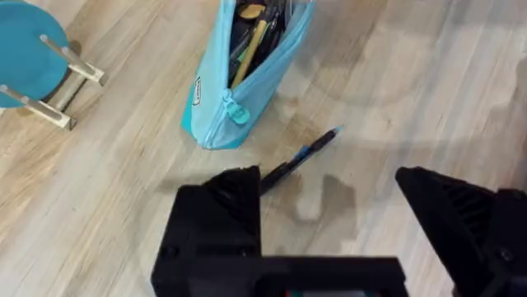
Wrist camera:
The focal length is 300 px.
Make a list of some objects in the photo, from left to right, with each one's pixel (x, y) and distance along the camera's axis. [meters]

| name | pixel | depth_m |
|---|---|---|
| blue round plate | [28, 67] | 0.331 |
| wooden plate stand | [53, 111] | 0.343 |
| light blue pencil case | [217, 116] | 0.302 |
| black pen | [283, 170] | 0.377 |

